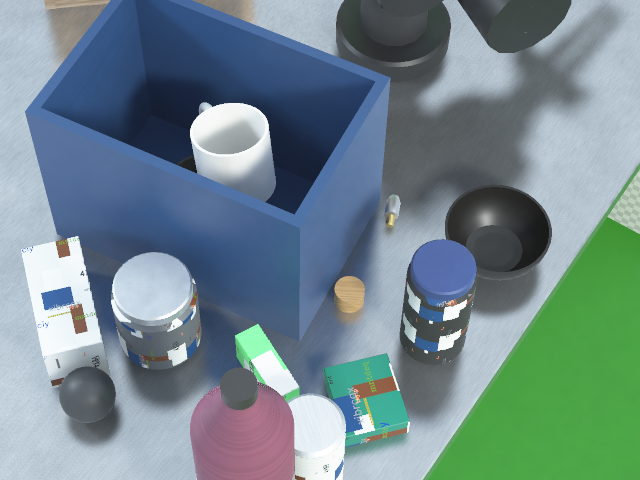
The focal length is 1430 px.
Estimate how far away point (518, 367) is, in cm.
238.5
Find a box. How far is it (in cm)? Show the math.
Position in the image: (64, 308)
Edges: (48, 243), (77, 367)
Size in pixels = √((77 − 48)² + (367 − 243)²) = 127 px
Physical size ≈ 13.6 cm
Distance = focal length × physical size ÷ size in pixels = 1430 × 13.6 ÷ 127 = 153.1 cm
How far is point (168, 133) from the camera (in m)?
1.653
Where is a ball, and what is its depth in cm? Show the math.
Position in the image: (87, 394)
Edges: (67, 414), (107, 374)
Size in pixels = √((107 − 67)² + (414 − 374)²) = 57 px
Physical size ≈ 5.6 cm
Distance = focal length × physical size ÷ size in pixels = 1430 × 5.6 ÷ 57 = 140.5 cm
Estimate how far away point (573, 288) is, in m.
2.468
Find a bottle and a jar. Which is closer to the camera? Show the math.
Bottle: pixel (243, 431), depth ≈ 115.8 cm
Jar: pixel (438, 301), depth ≈ 139.0 cm
Compare the depths: 115.8 < 139.0
Closer to the camera: bottle
